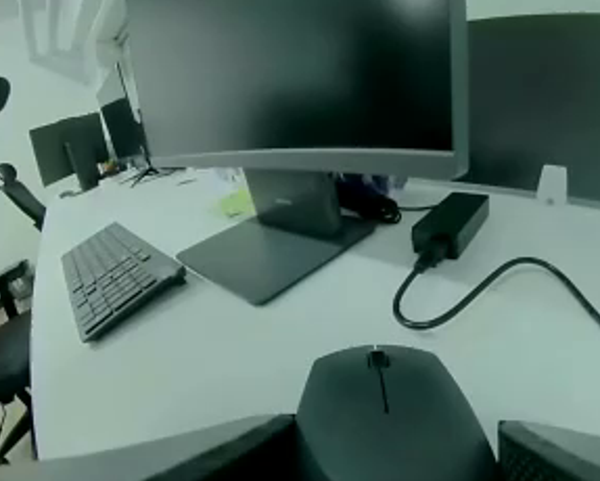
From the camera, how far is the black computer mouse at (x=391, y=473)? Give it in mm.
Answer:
Close to 77 mm.
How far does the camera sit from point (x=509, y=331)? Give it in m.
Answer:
0.184 m, roughly.
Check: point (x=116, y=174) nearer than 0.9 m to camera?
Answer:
No
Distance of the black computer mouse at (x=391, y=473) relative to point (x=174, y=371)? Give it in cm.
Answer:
Around 21.6 cm.
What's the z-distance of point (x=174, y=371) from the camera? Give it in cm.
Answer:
Somewhere near 24.8 cm.
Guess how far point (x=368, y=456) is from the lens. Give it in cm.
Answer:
Approximately 8.4 cm.
